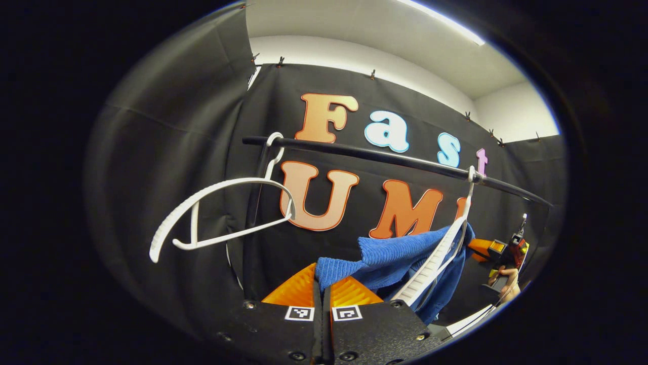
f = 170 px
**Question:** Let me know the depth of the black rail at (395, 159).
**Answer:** about 20.8 cm

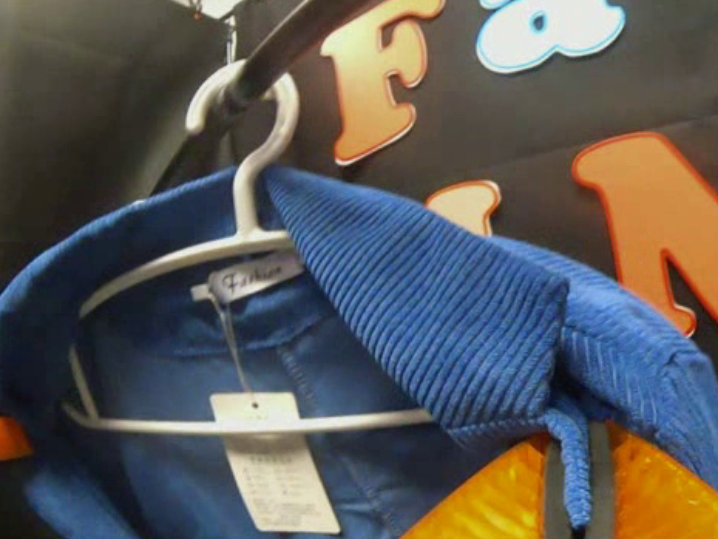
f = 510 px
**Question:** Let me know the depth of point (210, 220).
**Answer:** about 23.6 cm

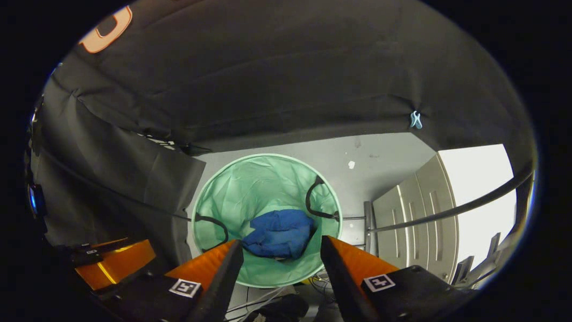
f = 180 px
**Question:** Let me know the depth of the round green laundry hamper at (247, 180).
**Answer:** about 53.8 cm

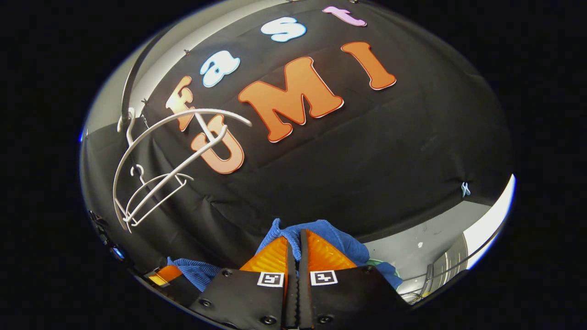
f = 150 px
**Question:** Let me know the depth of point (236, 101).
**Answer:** about 56.2 cm

